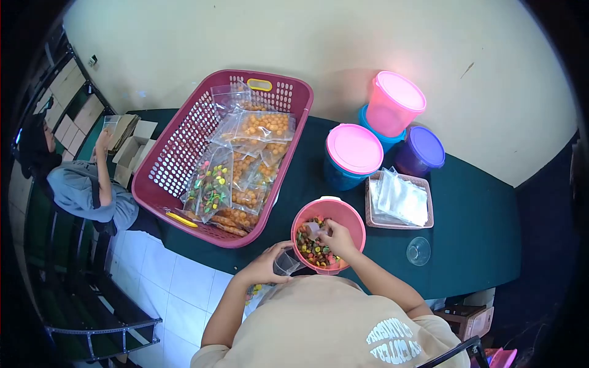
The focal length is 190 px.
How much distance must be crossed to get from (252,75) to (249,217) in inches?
19.93

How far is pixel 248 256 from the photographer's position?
62.9 centimetres

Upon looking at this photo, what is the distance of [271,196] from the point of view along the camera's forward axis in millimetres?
416

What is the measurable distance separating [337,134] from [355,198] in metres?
0.290

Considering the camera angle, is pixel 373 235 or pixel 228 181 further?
pixel 373 235

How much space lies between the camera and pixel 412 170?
768 mm

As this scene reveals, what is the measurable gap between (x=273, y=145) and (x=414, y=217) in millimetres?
631

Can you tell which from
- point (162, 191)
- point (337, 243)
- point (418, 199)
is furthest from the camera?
point (418, 199)

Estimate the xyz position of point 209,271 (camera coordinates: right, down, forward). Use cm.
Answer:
(-71.0, 68.0, 128.9)

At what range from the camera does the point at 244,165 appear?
661mm

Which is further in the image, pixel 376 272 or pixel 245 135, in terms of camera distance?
pixel 245 135

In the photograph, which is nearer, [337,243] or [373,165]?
[337,243]

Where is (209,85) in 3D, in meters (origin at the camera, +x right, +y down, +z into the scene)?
(-0.337, -0.386, 0.586)

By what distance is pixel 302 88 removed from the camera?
1.857ft

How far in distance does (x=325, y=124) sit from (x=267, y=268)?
2.156 feet

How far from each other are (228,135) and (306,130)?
14.33 inches

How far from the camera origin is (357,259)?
16.44 inches

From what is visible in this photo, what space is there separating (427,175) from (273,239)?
78.2cm

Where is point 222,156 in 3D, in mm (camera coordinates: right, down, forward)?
(-283, -115, 665)

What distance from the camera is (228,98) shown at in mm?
679

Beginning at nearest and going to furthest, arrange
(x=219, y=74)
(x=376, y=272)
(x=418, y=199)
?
1. (x=376, y=272)
2. (x=219, y=74)
3. (x=418, y=199)

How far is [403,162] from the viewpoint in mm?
808

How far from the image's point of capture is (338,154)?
610 millimetres
